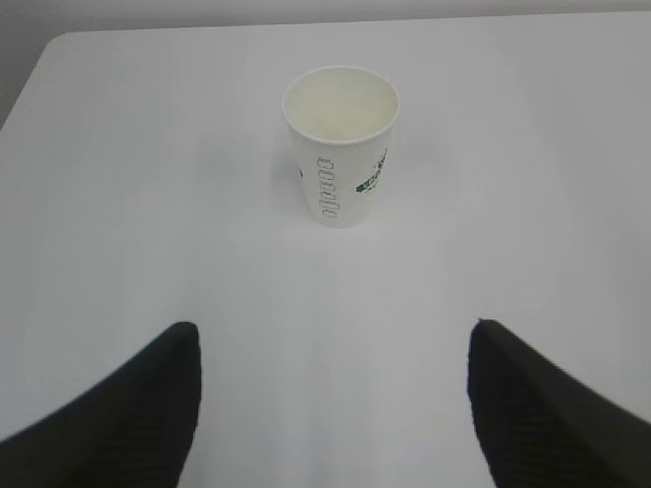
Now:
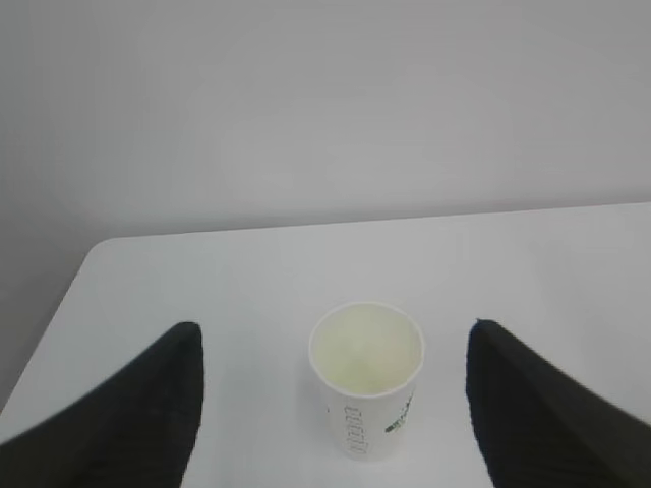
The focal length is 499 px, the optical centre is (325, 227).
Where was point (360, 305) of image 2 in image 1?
[337, 65]
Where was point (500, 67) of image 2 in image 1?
out of view
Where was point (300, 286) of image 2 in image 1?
[276, 79]
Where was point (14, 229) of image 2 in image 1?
out of view
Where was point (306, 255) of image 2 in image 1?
[282, 50]
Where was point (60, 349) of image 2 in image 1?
[26, 131]
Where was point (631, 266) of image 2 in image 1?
[615, 64]
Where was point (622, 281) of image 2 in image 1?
[603, 77]
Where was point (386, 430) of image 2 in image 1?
[357, 189]
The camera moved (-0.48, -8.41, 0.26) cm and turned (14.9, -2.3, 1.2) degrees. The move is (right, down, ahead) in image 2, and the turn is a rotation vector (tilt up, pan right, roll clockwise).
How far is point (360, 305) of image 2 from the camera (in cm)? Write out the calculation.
Same point in image 1: (337, 65)
Lens distortion: small
Corrected for the turn = (337, 65) rotated by (-14.9, 2.3, -1.2) degrees = (354, 200)
Shift in y = 200 − 305 = -105 px
Pixels from centre = 200 − 227 = -27 px
Depth = (focal length × move down − pixels from centre × move ahead) ÷ shift = (499 × (-8.41) − (-27) × 0.26) ÷ (-105) = (-4196.59 − (-7.02)) ÷ (-105) = -4189.57 ÷ (-105) = 39.9 cm
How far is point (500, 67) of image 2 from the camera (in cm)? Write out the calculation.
Same point in image 1: out of view, so can't triangulate
Depth by eye ≈ 57.7 cm
